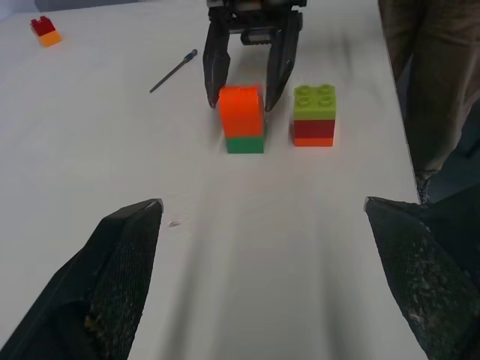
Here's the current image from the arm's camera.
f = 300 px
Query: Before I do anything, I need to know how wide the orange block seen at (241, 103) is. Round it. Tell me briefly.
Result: The orange block seen at (241, 103) is approximately 0.03 m in width.
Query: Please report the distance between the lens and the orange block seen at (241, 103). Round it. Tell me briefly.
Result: In this image, the depth of the orange block seen at (241, 103) is roughly 0.23 m.
